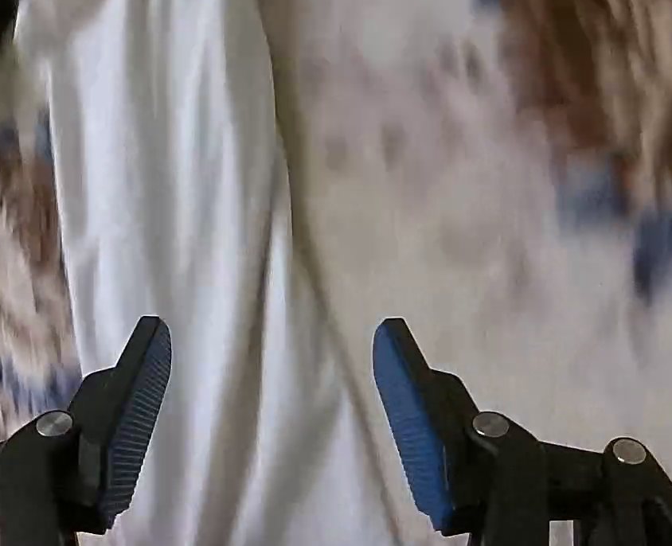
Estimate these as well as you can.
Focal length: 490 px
From where this photo was taken, how far away is the point at (330,56) in cm?
Depth: 24.8 cm.
distance camera the point at (631,95)
(in cm)
The camera is 20.9 cm from the point at (631,95).
Give me the difference in range between the point at (66,41) and the point at (591,364), the first being farther. (in cm)
5.4 cm more distance.
Please report the distance between the lens and the point at (275,178). (in cm)
About 26.2 cm from the camera.
Looking at this photo, what's the depth of the point at (486,289) in cm?
It's about 23.9 cm away.
Along the viewing direction, how far away is the point at (533,376) in cm?
It's about 23.8 cm away.
The point at (275,178) and the point at (591,364): distance in cm?
The distance is about 19.8 cm.
I'm wondering how far the point at (330,56) is from the point at (486,289). (in cm)
14.8 cm or so.
